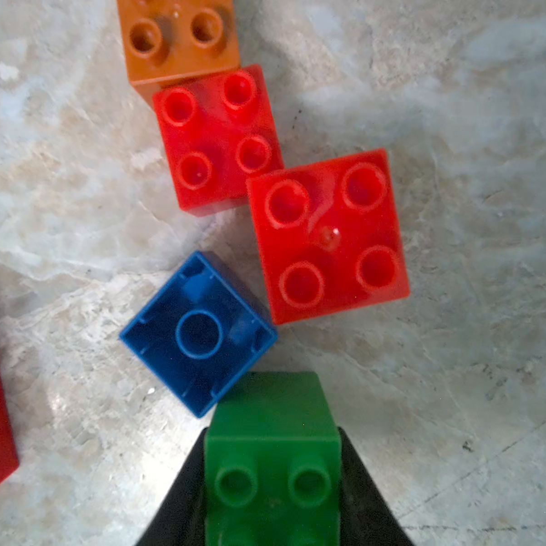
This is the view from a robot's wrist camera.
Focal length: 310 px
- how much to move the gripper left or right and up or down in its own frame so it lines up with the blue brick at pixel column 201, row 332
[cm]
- 1.9 cm left, 3.3 cm up
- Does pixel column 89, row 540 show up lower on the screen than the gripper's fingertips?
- yes
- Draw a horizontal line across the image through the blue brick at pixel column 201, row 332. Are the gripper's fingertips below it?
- yes
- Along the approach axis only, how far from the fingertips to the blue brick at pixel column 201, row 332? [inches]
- 0.4 in
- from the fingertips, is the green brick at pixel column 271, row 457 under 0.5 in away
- no
